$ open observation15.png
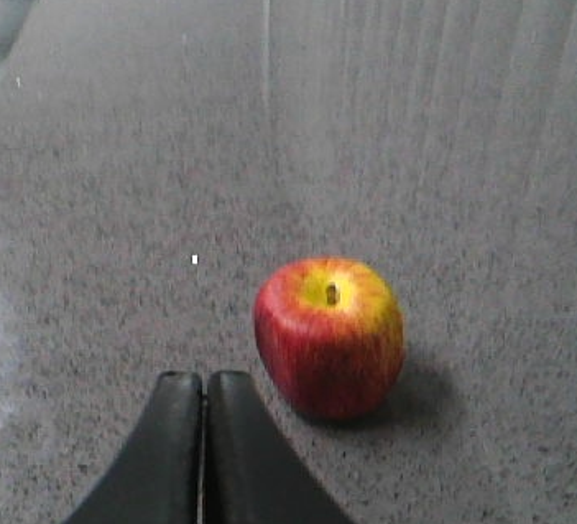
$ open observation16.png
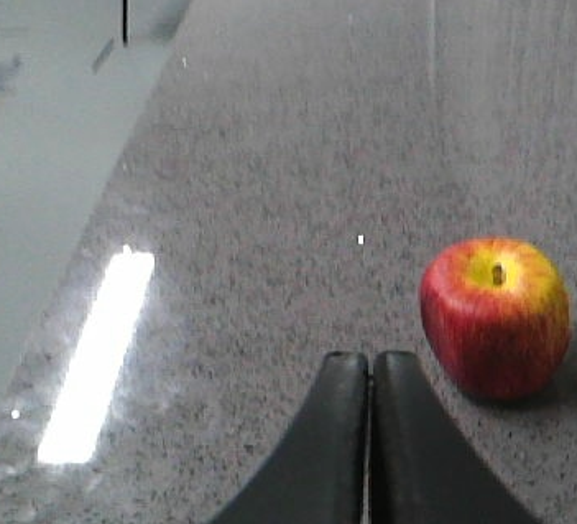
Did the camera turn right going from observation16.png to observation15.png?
Yes
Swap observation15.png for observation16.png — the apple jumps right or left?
Right
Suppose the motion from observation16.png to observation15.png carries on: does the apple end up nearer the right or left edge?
Left
